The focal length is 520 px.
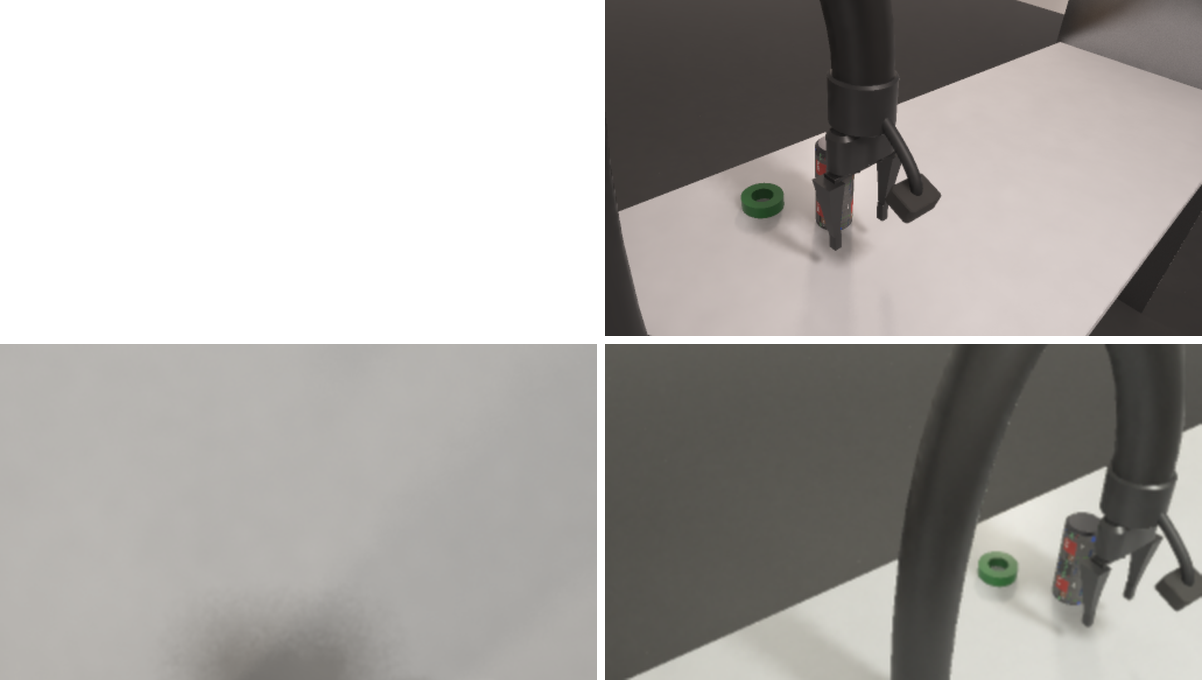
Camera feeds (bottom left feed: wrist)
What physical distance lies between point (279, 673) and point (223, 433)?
7.7 cm

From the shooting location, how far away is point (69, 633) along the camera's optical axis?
15.7cm

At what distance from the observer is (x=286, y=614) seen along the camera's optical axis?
6.21 inches

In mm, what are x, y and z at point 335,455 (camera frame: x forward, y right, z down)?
(143, 10, -15)

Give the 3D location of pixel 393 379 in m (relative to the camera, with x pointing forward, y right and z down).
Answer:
(0.137, 0.025, -0.035)

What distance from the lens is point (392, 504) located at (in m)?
0.15

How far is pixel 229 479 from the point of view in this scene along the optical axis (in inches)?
5.66

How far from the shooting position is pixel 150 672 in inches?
6.39

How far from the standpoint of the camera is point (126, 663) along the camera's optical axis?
0.16 metres

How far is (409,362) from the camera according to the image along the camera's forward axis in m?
0.14

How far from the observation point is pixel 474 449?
14.4 centimetres

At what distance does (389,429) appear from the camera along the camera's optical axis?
141 mm

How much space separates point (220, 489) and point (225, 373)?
0.03 m

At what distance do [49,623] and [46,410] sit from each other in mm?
64

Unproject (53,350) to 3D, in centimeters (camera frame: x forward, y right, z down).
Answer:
(13.1, -6.3, -4.1)
